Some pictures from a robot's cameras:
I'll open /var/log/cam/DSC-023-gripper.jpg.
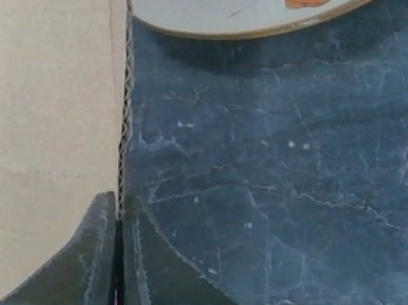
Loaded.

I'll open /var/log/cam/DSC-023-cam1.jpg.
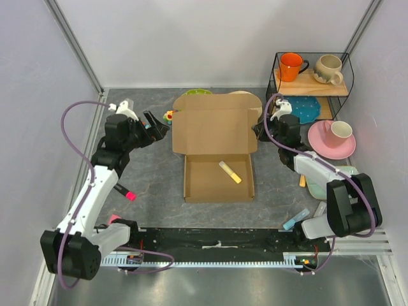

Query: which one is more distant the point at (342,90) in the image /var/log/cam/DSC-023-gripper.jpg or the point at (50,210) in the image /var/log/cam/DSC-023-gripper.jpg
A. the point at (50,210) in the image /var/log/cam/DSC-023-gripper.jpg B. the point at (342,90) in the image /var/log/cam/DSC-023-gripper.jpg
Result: B
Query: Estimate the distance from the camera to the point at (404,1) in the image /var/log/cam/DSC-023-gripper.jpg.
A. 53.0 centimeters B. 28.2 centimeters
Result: B
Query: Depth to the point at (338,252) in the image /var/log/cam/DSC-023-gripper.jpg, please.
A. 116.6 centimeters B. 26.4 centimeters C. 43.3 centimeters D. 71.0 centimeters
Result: B
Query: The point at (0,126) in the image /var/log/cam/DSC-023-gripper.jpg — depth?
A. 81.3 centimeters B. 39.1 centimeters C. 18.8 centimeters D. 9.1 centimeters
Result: C
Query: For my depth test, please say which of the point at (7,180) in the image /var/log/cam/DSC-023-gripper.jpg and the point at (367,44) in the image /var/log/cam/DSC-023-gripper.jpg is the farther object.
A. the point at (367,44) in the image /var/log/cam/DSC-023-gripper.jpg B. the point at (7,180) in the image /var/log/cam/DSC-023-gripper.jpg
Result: A
